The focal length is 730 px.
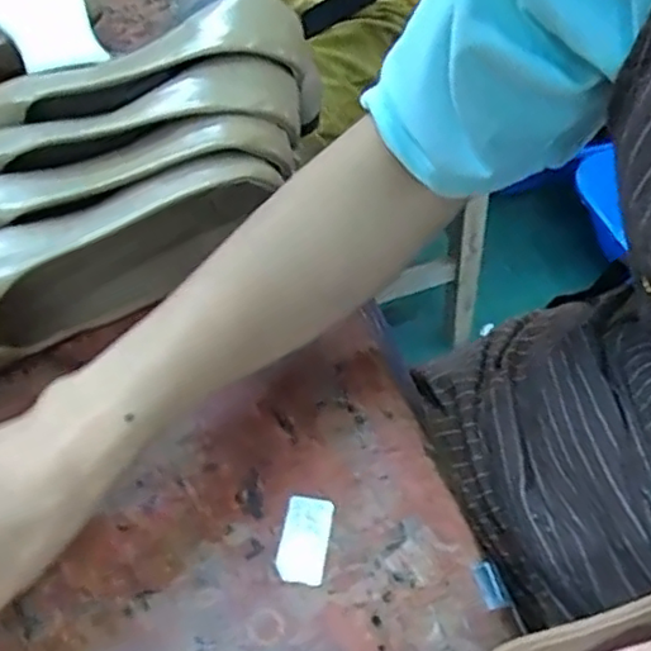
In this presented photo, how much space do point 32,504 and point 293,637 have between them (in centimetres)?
11.9

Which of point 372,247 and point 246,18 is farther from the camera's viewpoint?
point 246,18

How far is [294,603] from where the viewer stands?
12.43 inches

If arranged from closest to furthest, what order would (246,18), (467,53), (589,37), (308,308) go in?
(589,37), (467,53), (308,308), (246,18)

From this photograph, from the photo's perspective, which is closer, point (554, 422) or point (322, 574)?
point (322, 574)

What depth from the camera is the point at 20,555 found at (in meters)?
0.270

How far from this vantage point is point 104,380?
0.304 meters

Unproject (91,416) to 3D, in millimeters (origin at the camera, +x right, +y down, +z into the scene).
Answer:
(-93, 36, 292)

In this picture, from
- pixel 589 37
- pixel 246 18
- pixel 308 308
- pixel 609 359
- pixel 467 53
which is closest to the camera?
pixel 589 37

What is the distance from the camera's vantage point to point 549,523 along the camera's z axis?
0.366m

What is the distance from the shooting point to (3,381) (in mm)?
392

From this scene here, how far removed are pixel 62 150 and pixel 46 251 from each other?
0.077m

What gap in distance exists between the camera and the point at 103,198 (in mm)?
383

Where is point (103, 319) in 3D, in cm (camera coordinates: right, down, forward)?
(-12.6, -0.3, 41.6)

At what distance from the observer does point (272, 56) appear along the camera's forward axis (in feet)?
1.437

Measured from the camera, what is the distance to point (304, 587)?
0.320 meters

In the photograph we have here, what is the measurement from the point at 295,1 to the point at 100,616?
2.220 ft

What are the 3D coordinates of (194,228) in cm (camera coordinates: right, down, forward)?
(-8.2, -6.0, 45.4)

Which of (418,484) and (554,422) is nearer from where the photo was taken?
(418,484)

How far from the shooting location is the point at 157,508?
346 mm

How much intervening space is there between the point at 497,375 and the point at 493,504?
7.5 cm

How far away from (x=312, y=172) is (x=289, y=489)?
152 mm

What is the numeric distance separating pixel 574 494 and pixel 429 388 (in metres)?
0.119
